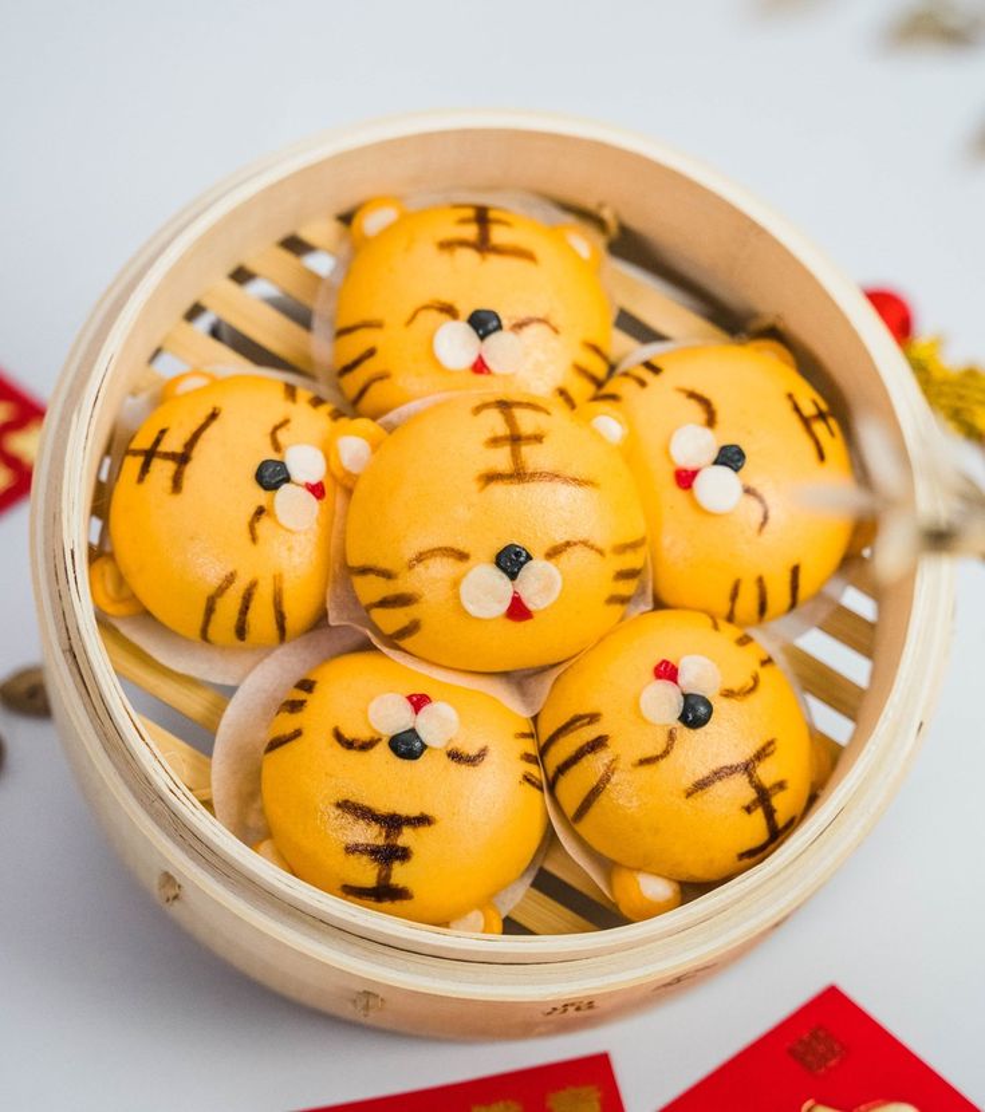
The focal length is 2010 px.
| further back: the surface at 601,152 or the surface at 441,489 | the surface at 601,152 |
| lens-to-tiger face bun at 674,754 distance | 0.424 m |
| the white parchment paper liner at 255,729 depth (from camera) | 0.453 m |
